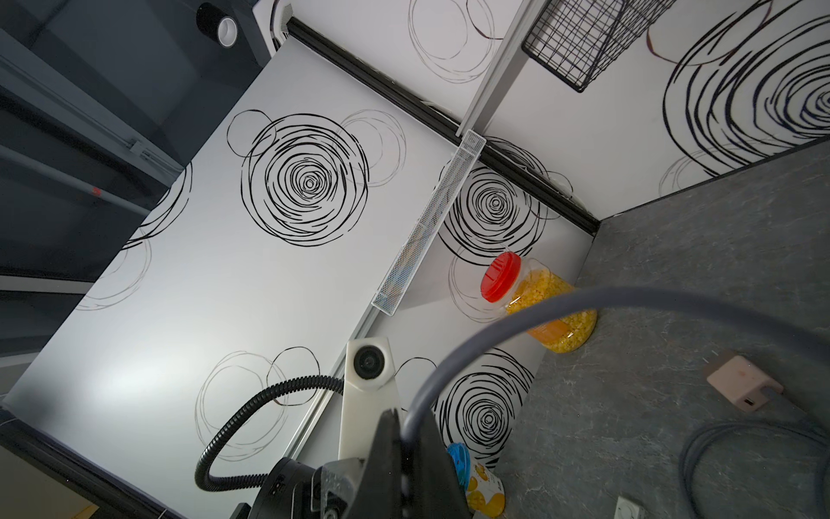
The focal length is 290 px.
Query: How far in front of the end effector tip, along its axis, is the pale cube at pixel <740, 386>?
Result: 154 mm
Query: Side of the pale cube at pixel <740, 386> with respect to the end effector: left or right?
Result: Right
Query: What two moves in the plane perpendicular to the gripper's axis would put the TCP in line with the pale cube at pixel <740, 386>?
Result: Right: 345 mm, then down: 157 mm
